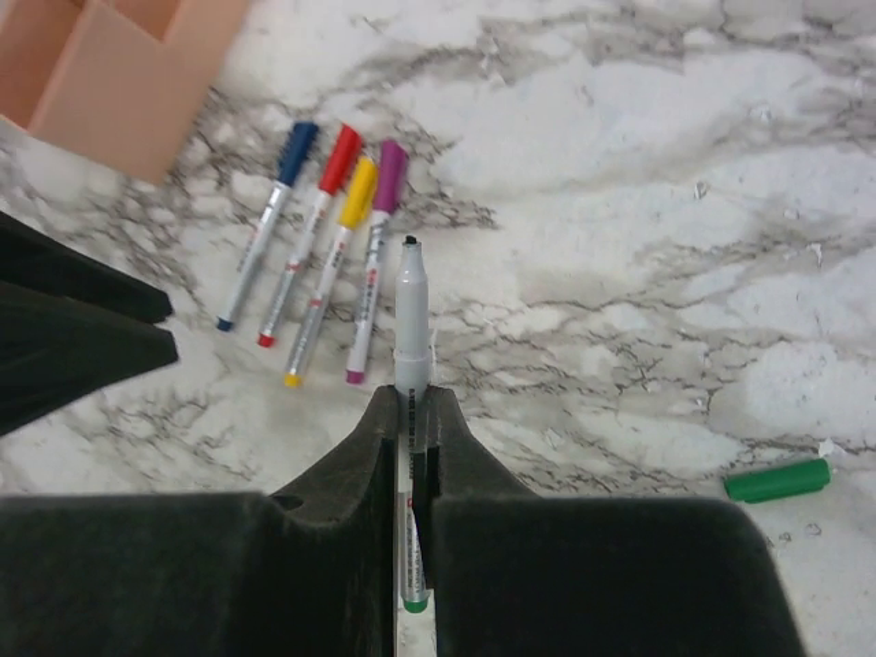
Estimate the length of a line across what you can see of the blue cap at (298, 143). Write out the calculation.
Real span ≈ 3.9 cm
Edges: (281, 181), (308, 122)
Apparent span = √((308 − 281)² + (181 − 122)²) = 65 px
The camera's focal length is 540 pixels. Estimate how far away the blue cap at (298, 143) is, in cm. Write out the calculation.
Depth = focal length × real span ÷ apparent span = 540 × 3.9 ÷ 65 = 32.4 cm
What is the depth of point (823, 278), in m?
0.245
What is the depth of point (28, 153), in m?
0.417
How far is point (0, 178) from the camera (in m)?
0.425
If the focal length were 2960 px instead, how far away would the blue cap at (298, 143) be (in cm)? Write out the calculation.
Depth = focal length × real span ÷ apparent span = 2960 × 3.9 ÷ 65 = 177.6 cm
